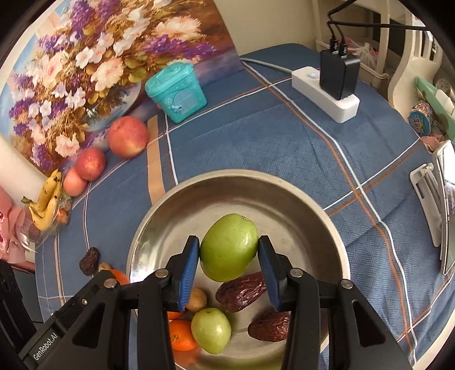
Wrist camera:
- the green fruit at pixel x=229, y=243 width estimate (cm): 4
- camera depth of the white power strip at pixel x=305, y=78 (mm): 205
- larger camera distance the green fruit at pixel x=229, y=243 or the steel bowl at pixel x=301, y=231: steel bowl
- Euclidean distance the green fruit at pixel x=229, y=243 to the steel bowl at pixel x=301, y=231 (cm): 9
